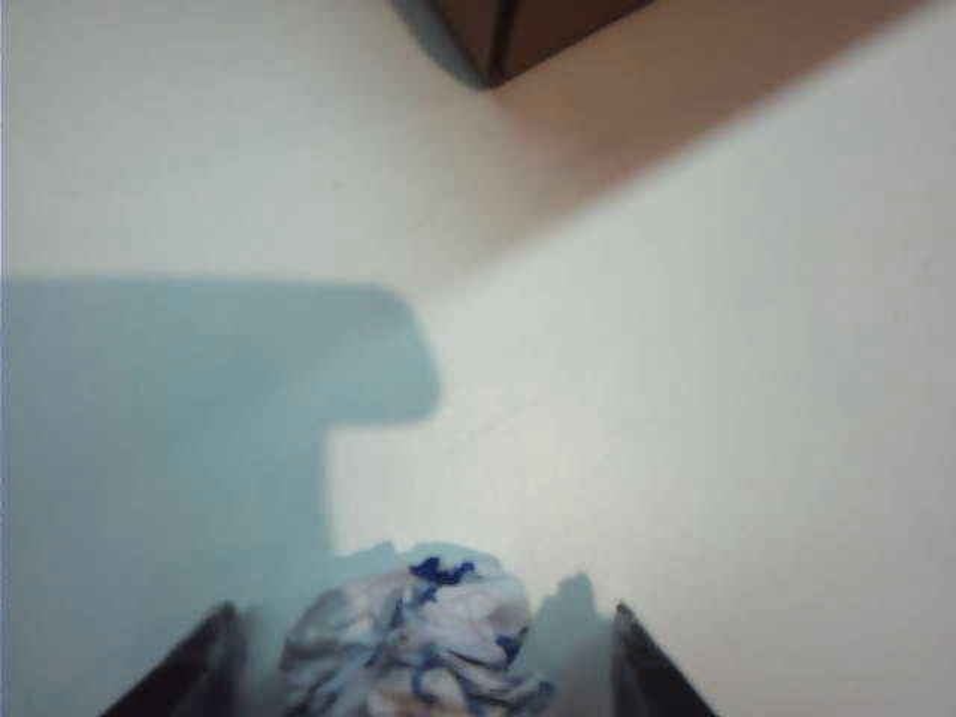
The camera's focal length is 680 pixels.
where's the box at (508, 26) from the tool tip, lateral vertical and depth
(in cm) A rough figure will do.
1 cm right, 7 cm up and 6 cm forward, relative to the hand.

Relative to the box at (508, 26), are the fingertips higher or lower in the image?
The fingertips are lower in the image.

